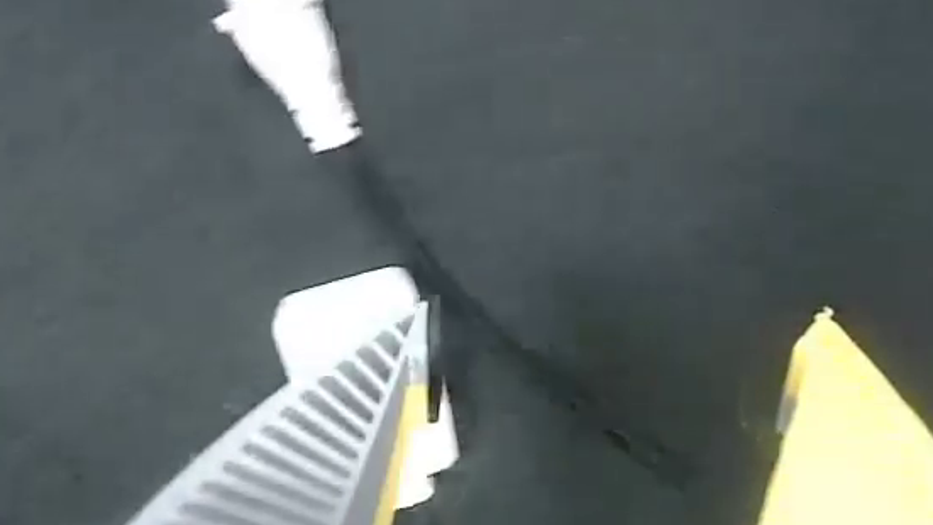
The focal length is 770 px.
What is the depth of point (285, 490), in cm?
8.8
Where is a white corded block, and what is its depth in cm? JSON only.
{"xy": [275, 19], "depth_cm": 18.6}
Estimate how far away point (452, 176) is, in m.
0.193
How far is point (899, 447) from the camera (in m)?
0.095
